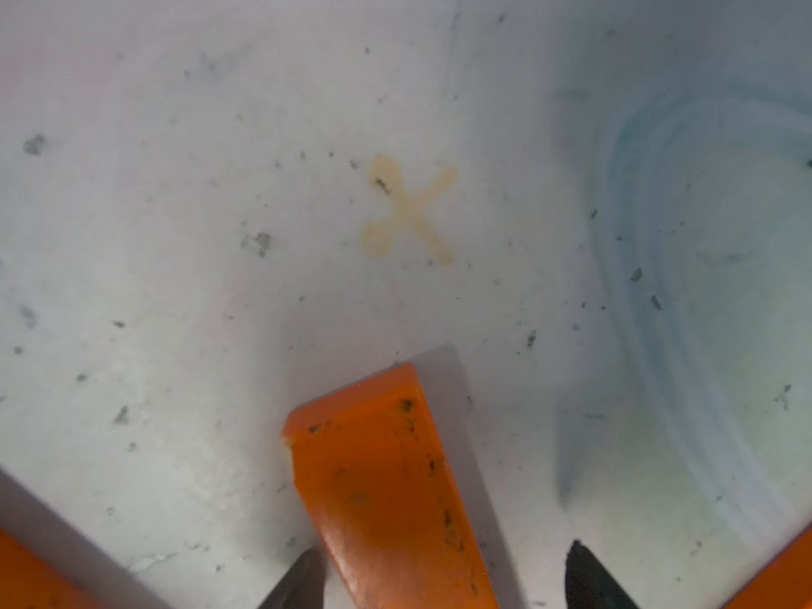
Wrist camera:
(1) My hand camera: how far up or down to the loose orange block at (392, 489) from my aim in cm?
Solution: Up by 2.6 cm.
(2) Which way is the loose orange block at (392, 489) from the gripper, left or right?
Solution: Left.
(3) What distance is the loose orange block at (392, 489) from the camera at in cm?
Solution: Roughly 7.9 cm.
